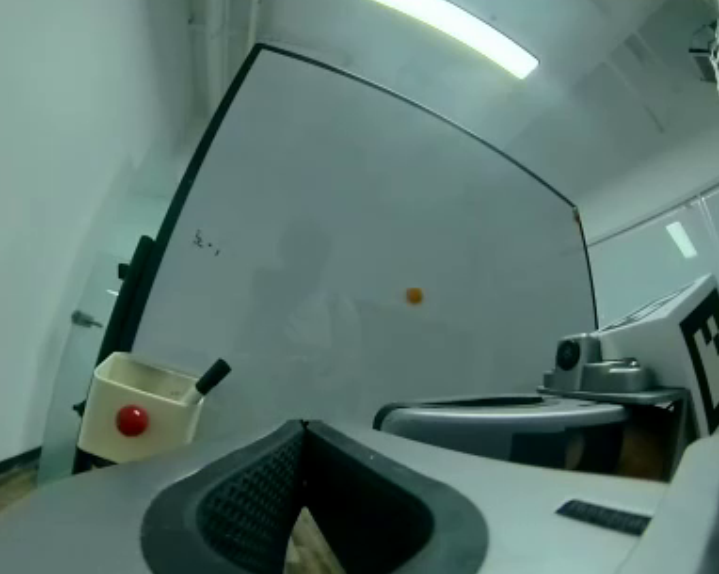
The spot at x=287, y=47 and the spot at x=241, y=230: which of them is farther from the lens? The spot at x=287, y=47.
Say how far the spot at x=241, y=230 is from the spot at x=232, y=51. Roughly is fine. 264 centimetres.
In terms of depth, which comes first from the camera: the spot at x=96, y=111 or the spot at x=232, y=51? The spot at x=96, y=111.
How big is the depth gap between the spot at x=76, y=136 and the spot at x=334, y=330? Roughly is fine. 52 centimetres.
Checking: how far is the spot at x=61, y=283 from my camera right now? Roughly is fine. 115 centimetres.
